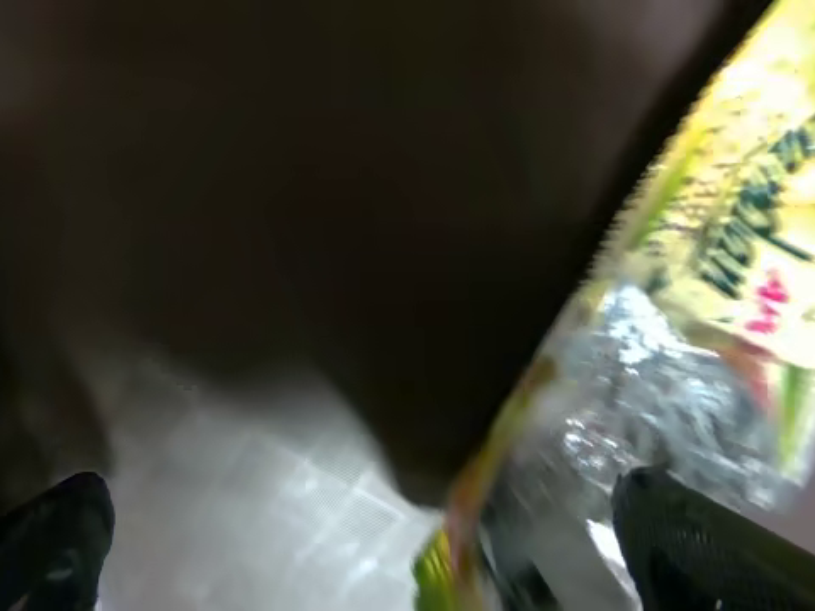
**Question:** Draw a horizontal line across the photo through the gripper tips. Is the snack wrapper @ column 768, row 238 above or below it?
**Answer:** above

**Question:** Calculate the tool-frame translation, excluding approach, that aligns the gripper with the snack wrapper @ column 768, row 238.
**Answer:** right: 7.3 centimetres, up: 4.0 centimetres

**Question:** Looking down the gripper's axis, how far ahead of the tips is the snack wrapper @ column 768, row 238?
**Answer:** approx. 2.2 centimetres

